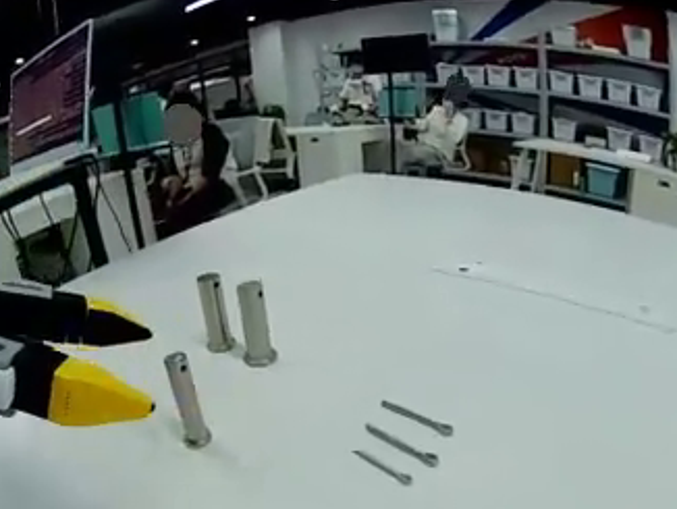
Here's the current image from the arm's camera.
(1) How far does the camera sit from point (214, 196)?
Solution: 2.42 m
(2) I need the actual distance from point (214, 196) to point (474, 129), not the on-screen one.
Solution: 3.72 m
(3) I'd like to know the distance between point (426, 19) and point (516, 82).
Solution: 1.42 m
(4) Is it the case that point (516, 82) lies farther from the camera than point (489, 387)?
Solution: Yes
